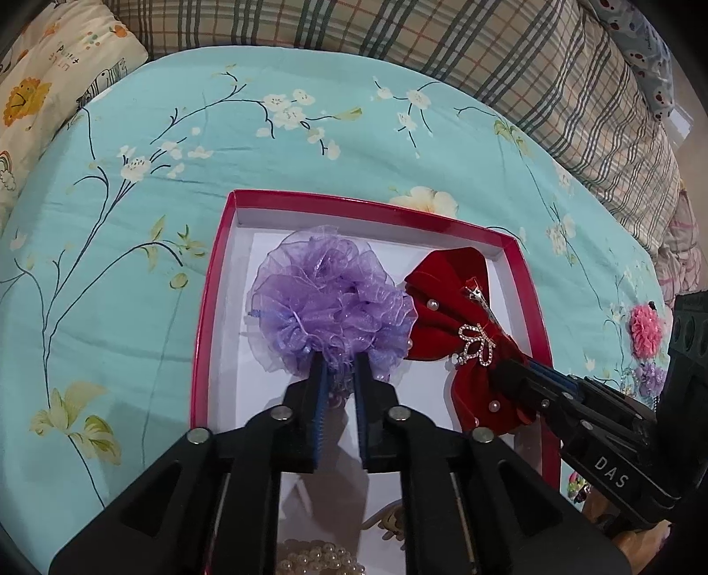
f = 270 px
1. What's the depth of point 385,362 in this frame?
0.124 m
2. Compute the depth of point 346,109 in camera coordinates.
0.199 m
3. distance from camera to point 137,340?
0.112 m
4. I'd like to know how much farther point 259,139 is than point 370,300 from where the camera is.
0.047 m
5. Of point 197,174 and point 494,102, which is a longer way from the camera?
point 494,102
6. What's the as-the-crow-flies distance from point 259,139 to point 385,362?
0.172 m
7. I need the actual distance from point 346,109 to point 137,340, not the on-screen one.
0.232 m
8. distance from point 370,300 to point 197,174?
0.141 m
